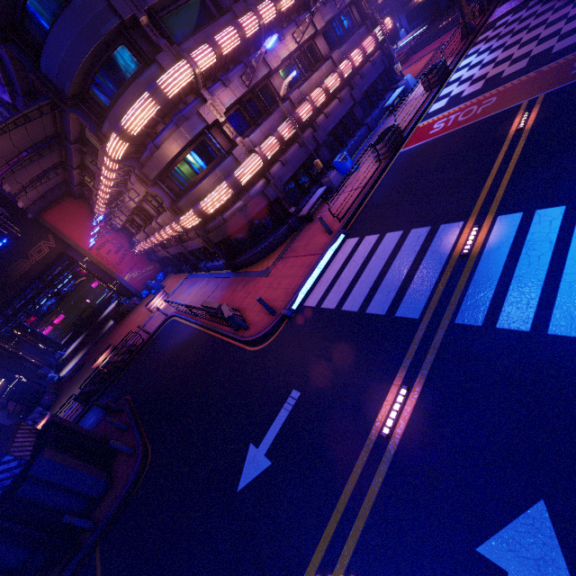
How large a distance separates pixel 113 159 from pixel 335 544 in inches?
691

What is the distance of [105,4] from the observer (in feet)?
37.5

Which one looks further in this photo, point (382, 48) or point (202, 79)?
point (382, 48)

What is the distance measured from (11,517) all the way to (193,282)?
55.7 ft

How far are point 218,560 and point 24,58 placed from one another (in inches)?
800

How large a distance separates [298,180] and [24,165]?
1702 cm

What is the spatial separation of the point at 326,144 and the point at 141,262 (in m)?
25.3

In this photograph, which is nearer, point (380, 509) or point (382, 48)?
point (380, 509)

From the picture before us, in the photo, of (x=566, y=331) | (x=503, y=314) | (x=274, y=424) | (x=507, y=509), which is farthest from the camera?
(x=274, y=424)

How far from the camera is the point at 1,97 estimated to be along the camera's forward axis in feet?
57.2

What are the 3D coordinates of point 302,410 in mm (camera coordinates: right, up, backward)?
(409, -3388, -7941)

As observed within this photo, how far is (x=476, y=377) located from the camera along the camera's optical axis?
5734mm

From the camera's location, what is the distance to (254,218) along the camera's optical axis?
16.6 meters

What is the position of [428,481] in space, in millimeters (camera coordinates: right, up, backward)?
(2493, -3417, -5098)

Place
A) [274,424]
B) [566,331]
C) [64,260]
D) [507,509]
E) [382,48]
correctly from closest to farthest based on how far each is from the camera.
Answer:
1. [507,509]
2. [566,331]
3. [274,424]
4. [382,48]
5. [64,260]

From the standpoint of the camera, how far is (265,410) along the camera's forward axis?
8875 mm

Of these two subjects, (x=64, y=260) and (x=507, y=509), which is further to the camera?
(x=64, y=260)

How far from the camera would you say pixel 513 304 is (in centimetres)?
625

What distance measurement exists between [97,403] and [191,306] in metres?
7.38

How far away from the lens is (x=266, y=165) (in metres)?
15.1

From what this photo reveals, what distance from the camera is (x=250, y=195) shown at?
51.4ft

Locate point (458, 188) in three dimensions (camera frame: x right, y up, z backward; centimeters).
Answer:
(606, 353, -1023)

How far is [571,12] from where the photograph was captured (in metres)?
13.9
